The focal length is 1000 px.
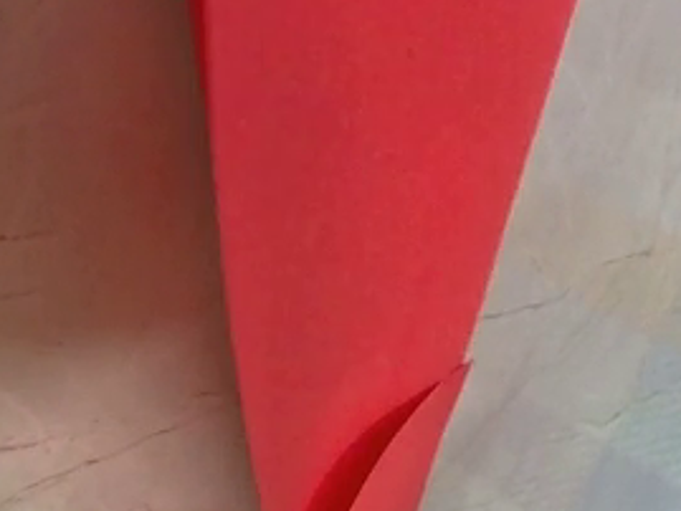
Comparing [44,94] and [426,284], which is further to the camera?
[426,284]

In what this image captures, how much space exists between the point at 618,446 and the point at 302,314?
0.549 feet

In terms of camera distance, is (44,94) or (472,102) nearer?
(44,94)

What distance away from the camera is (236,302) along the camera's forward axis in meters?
0.126

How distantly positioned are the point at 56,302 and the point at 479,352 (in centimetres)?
10.0

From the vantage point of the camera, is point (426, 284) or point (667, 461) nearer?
point (426, 284)

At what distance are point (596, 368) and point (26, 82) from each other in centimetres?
17.6

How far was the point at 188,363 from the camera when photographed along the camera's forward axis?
0.411 feet

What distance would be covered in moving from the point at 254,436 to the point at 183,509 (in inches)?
0.56

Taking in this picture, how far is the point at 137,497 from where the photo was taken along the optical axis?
0.129 m

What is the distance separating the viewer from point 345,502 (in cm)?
16.6

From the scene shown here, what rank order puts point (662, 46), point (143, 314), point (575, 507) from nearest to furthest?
point (143, 314), point (662, 46), point (575, 507)

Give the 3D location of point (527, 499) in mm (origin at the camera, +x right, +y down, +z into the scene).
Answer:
(45, 59, 241)

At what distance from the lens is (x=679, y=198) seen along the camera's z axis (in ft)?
0.750

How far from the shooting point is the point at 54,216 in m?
0.100

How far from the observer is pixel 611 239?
210 millimetres

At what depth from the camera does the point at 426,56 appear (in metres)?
0.131

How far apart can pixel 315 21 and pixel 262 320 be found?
1.57 inches

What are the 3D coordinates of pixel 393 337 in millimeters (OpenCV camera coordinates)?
(8, 13, 155)

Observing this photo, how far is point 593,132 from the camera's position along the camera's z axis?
0.599ft

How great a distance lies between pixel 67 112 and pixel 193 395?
0.047m

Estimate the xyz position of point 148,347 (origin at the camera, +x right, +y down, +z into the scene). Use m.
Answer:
(-0.023, 0.011, 0.118)

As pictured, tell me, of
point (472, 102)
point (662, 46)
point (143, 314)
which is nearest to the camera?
point (143, 314)
